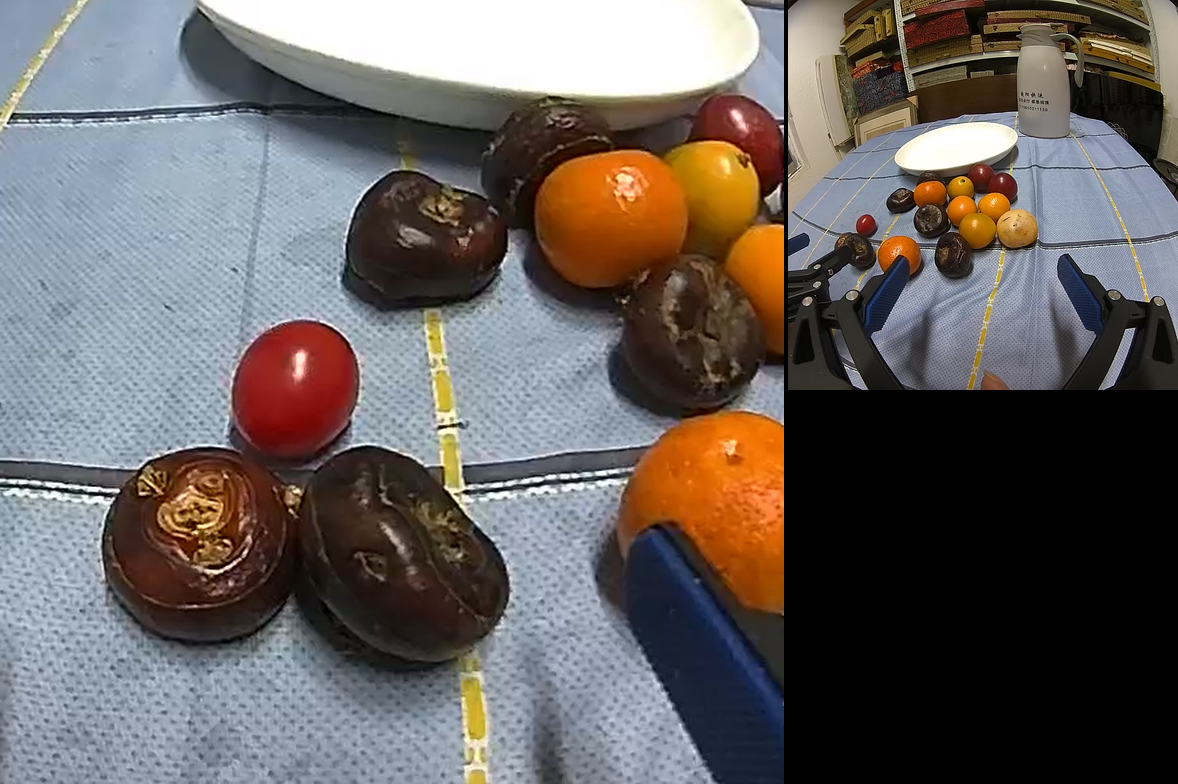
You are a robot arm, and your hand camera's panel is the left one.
Hey, how wide's the small red tomato seen at (296, 388)?
A. 28 millimeters B. 43 millimeters C. 66 millimeters
Answer: A. 28 millimeters
What's the camera's distance to the small red tomato seen at (296, 388)?
A. 112 millimeters B. 176 millimeters C. 430 millimeters D. 275 millimeters
Answer: B. 176 millimeters
How far does the small red tomato seen at (296, 388) sit from the mandarin seen at (730, 506)?
A. 143 millimeters B. 94 millimeters
Answer: B. 94 millimeters
What is the distance between the camera and the mandarin seen at (730, 506)?
A. 266 millimeters B. 132 millimeters C. 65 millimeters
Answer: B. 132 millimeters
